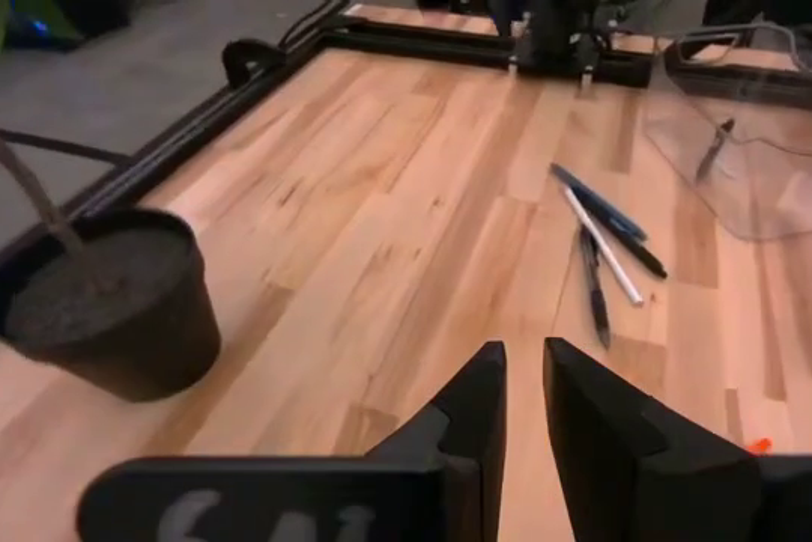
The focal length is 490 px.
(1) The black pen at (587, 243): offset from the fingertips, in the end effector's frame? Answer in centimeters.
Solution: right by 9 centimeters, down by 7 centimeters, forward by 35 centimeters
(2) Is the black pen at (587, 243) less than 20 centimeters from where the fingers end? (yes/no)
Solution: no
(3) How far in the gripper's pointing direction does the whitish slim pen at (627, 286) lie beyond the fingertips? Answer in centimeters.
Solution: around 30 centimeters
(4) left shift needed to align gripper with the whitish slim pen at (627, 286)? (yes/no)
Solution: no
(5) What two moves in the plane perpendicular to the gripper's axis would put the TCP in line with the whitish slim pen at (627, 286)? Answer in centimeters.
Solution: right by 12 centimeters, down by 10 centimeters
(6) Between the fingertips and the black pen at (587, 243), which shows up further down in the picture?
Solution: the fingertips
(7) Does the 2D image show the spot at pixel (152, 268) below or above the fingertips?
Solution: above
